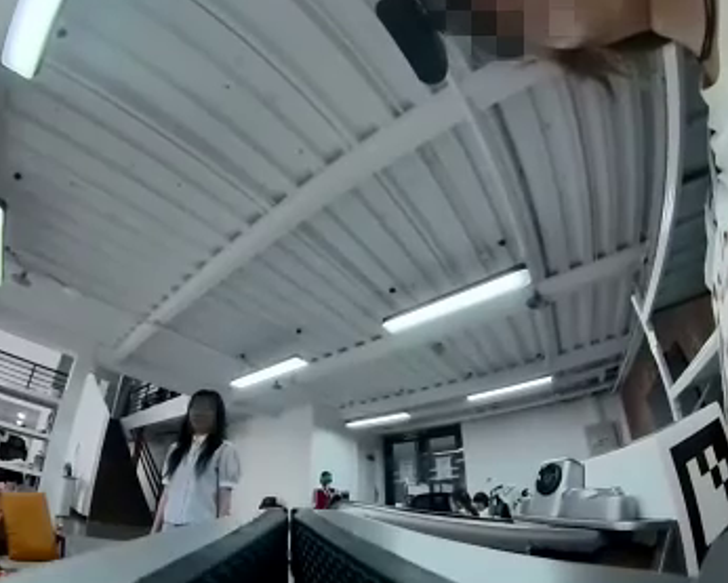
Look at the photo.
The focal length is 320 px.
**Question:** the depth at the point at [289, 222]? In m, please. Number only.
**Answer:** 2.096

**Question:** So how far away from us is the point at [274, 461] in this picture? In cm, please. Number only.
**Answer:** 494.3

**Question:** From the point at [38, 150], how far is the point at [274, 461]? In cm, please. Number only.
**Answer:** 545.7

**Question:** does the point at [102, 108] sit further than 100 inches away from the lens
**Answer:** no

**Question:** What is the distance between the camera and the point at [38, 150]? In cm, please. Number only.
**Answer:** 138.3

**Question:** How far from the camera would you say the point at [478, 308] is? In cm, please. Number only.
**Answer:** 330.3

